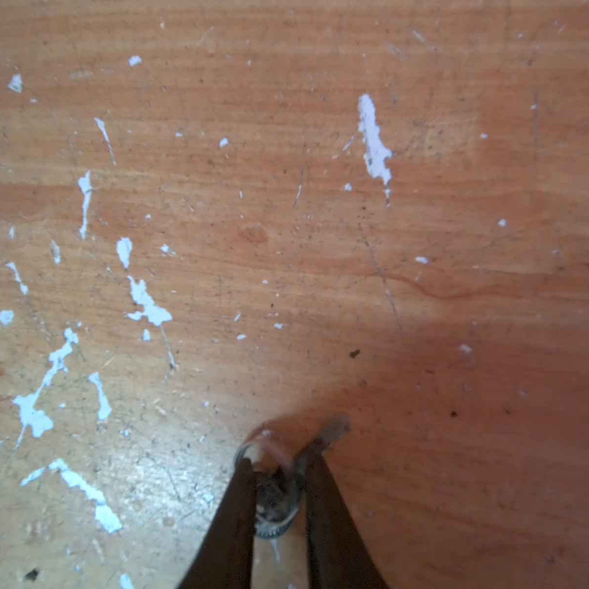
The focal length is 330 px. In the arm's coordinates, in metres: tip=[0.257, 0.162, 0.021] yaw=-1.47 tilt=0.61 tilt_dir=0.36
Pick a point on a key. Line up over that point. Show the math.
Key: at (274, 502)
Spot straight below the gripper: (282, 462)
Gap right in the picture: about -0.003 m
Gap up in the picture: about -0.010 m
Picture right, in the arm's axes = (cos(yaw), sin(yaw)) = (cos(-1.47), sin(-1.47)) = (0.101, -0.995)
Picture up, in the arm's axes = (-sin(yaw), cos(yaw)) = (0.995, 0.101)
Move = gap right * picture right + gap up * picture up = -0.003 * (0.101, -0.995) + (-0.010) * (0.995, 0.101) = (-0.010, 0.002) m
Goal = tip + move = (0.257, 0.162) + (-0.010, 0.002) = (0.247, 0.164) m
Distance to move = sqrt((-0.010)^2 + 0.002^2) = 0.010 m
Lined up already (within 0.02 m)? 0.010 < 0.02, so yes
